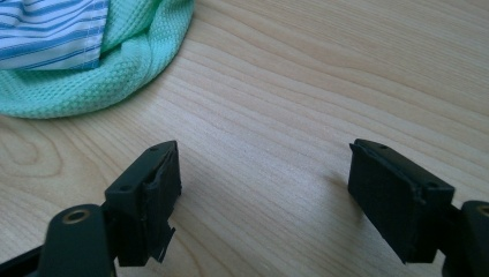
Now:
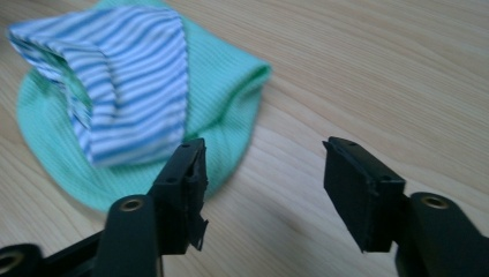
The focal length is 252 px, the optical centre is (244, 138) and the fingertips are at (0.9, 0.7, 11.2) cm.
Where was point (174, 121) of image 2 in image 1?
[92, 28]
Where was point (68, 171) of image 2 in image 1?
out of view
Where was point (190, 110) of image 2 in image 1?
[111, 19]
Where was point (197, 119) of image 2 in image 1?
[119, 28]
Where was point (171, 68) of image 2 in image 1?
out of view
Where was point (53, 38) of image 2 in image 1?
out of view
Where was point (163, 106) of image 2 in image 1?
[79, 12]
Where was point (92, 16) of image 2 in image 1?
out of view
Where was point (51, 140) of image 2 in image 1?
out of view
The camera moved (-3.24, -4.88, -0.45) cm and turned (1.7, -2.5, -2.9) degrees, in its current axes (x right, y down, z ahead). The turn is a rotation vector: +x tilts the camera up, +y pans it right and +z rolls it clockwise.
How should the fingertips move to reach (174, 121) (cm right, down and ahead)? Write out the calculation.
In image 1: (92, 28)
Lens distortion: small
Corrected for the turn = (92, 28) rotated by (-1.7, 2.5, 2.9) degrees = (114, 32)
Disparity in y = 32 - 121 = -89 px
Pixels from centre = 32 - 138 = -106 px
Depth = (focal length · move down - pixels from centre · move ahead) / disparity = (252 · (-4.88) - (-106) · (-0.45)) / (-89) = (-1229.76 - 47.7) / (-89) = -1277.46 / (-89) = 14.4 cm
Right of the camera = (x - centre x) · depth / focal length = (174 - 244) · 14.4 / 252 = -4.0 cm
Down from the camera = (y - centre y) · depth / focal length = (121 - 138) · 14.4 / 252 = -1.0 cm
Offset = (right, down, depth) - fingertips = (-4.0, -1.0, 14.4) - (0.9, 0.7, 11.2) = (-4.9, -1.7, 3.2) cm
Between the fingers? no
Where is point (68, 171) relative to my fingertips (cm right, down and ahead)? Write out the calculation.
In image 1: out of view, so can't triangulate
Depth ≈ 13.8 cm
Right of the camera = (x - centre x) · depth / focal length = (68 - 244) · 13.8 / 252 = -9.6 cm
Down from the camera = (y - centre y) · depth / focal length = (171 - 138) · 13.8 / 252 = 1.8 cm
Offset = (right, down, depth) - fingertips = (-9.6, 1.8, 13.8) - (0.9, 0.7, 11.2) = (-10.5, 1.1, 2.6) cm
Between the fingers? no
